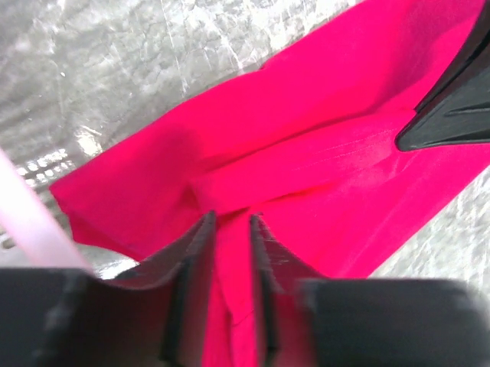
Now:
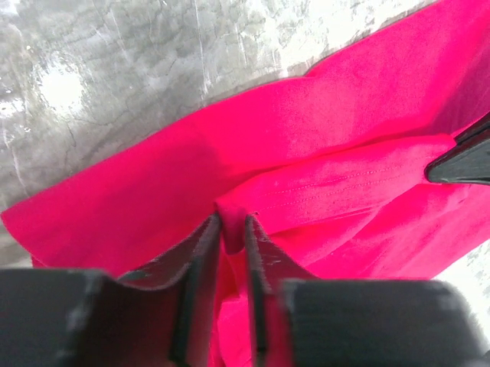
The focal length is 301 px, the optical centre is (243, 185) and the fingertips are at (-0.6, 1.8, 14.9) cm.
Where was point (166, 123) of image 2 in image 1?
[158, 116]
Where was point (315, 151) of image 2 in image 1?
[278, 133]
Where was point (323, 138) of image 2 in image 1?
[283, 122]
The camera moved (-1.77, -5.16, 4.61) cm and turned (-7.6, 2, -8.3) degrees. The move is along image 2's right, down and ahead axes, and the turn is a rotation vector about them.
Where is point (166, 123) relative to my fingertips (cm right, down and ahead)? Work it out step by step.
Same point in image 1: (158, 116)
Lens distortion: small
Corrected for the turn = (158, 116) rotated by (7.6, -2, 8.3) degrees = (157, 58)
Parallax in y = 58 − 123 = -65 px
Pixels from centre = 58 − 185 = -127 px
Depth = (focal length × move down − pixels from centre × move ahead) / parallax = (301 × (-5.16) − (-127) × 4.61) / (-65) = (-1553.16 − (-585.47)) / (-65) = -967.69 / (-65) = 14.9 cm
Right of the camera = (x − centre x) × depth / focal length = (166 − 243) × 14.9 / 301 = -3.8 cm
Down from the camera = (y − centre y) × depth / focal length = (123 − 185) × 14.9 / 301 = -3.1 cm
Offset = (right, down, depth) − fingertips = (-3.8, -3.1, 14.9) − (-0.6, 1.8, 14.9) = (-3.2, -4.9, 0.0) cm
Would closing now pinch that exact spot? no
